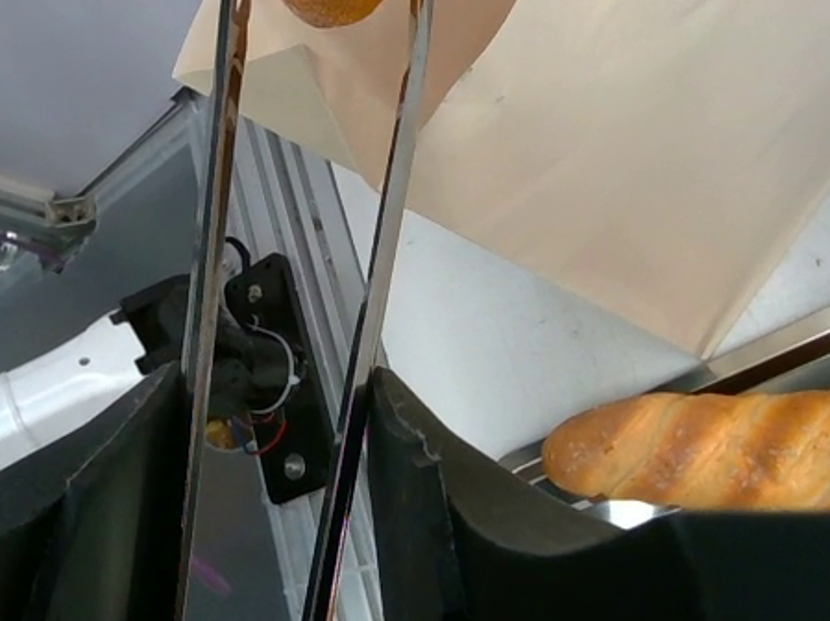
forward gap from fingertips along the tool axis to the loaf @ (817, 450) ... 7.3 cm
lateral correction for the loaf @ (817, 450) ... right
